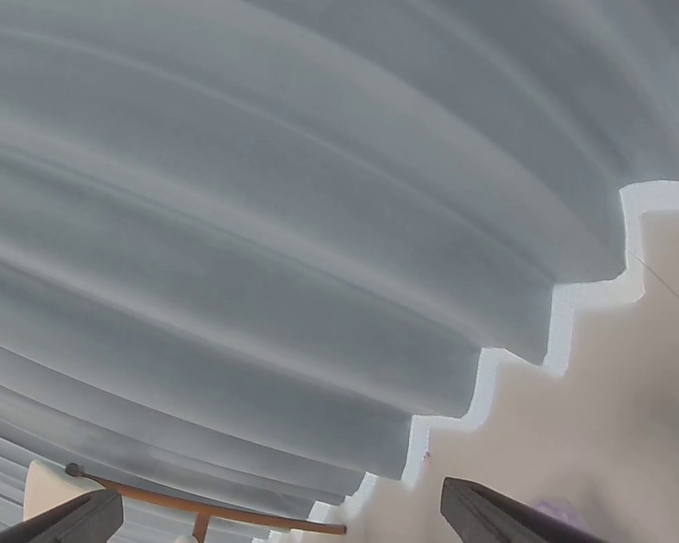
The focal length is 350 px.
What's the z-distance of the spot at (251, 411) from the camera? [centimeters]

about 58.7cm

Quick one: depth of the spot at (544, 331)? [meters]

about 0.519m

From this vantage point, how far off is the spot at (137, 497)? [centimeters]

about 60.2cm

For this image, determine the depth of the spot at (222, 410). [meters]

about 0.566m

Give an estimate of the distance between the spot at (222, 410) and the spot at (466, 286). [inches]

about 17.8in

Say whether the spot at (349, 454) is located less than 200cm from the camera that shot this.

yes

